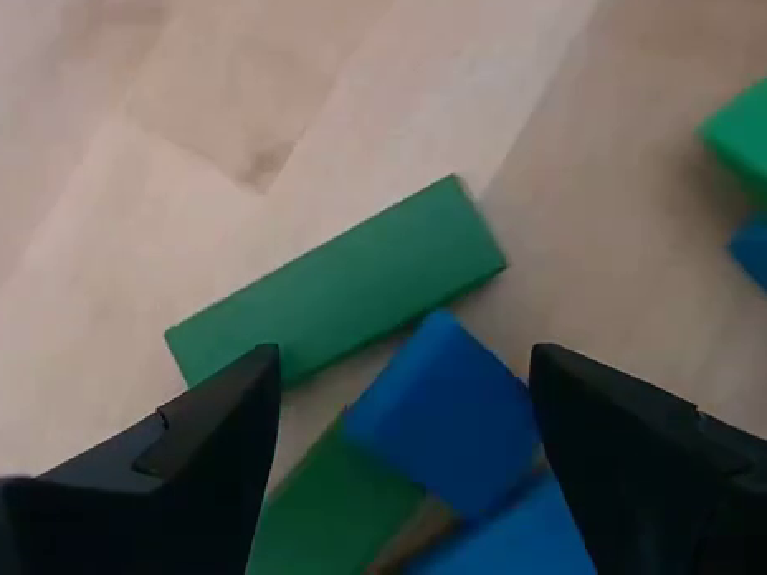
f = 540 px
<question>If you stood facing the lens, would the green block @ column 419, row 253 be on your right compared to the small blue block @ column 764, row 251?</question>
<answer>yes</answer>
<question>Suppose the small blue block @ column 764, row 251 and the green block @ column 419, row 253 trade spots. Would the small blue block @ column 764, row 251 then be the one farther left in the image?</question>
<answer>yes</answer>
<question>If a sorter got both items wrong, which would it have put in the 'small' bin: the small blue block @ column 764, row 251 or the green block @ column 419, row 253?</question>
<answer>the green block</answer>
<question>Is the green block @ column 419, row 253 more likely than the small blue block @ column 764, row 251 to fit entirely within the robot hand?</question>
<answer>no</answer>
